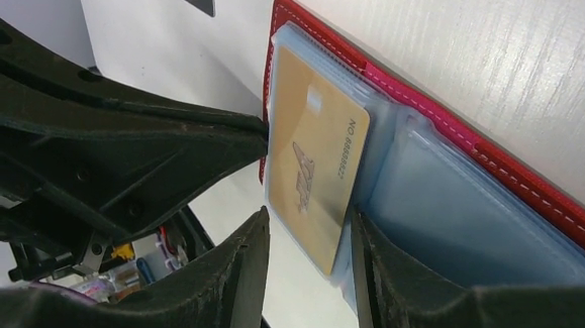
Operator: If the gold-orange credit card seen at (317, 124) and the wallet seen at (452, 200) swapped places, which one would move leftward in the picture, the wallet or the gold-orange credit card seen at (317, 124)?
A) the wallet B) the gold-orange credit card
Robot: A) the wallet
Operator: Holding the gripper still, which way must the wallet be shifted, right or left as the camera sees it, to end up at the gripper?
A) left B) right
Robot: A) left
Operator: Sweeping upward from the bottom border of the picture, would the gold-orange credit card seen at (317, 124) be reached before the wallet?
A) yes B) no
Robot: B) no
